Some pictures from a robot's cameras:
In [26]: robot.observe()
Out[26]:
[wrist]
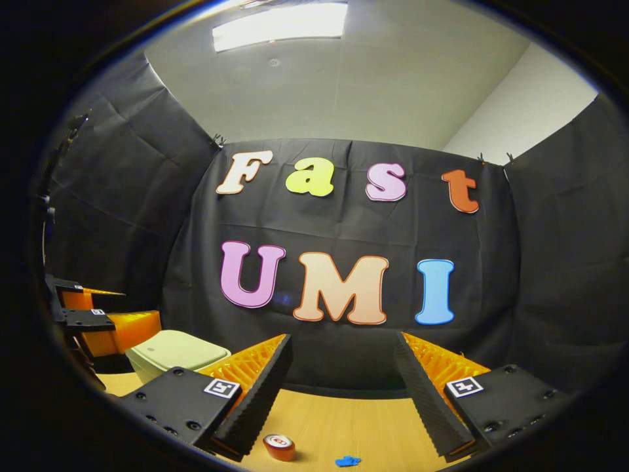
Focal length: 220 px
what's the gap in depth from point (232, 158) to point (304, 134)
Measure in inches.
54.3
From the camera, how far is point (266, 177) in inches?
42.0
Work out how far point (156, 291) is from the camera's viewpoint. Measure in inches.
32.6
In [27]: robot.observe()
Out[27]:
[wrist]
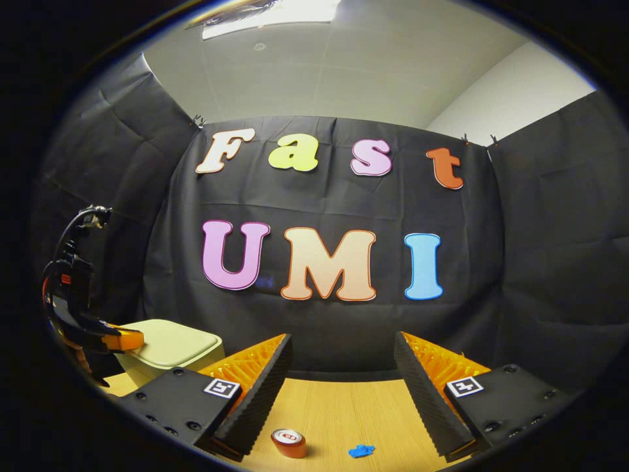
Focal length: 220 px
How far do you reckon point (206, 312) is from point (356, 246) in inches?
26.3
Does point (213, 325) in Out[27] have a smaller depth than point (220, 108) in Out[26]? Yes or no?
yes
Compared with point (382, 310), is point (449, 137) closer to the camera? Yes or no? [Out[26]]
no
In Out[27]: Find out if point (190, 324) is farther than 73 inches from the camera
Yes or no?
no
